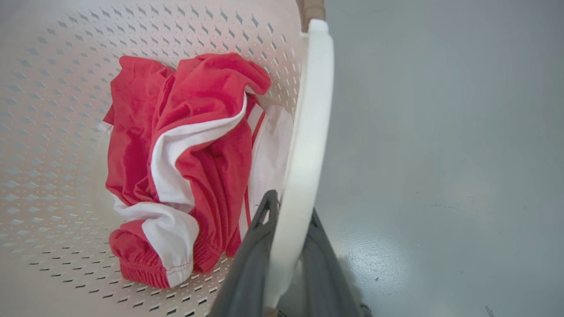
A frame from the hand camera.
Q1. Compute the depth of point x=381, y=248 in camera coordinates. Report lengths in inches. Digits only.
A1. 14.1

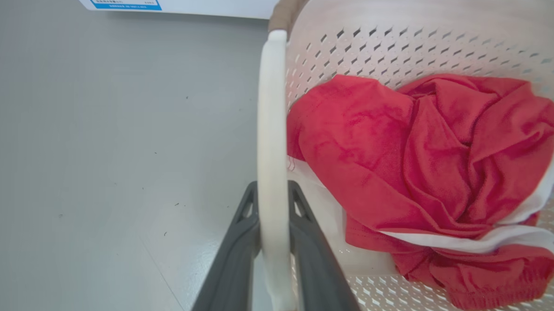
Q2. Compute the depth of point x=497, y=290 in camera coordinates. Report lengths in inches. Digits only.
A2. 6.2

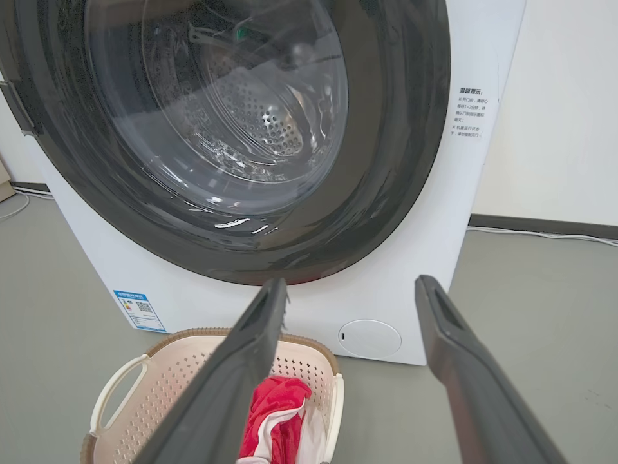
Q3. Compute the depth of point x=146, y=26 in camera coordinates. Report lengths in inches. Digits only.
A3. 14.2

